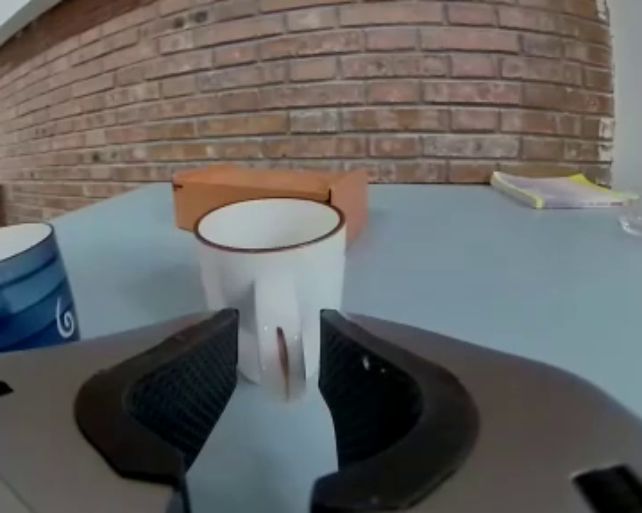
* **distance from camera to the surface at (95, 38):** 46.2 cm.
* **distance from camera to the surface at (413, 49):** 44.8 cm.
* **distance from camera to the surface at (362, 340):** 9.2 cm.
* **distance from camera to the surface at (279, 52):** 47.4 cm.
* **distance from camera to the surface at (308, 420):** 13.6 cm.
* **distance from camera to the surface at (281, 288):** 11.2 cm.
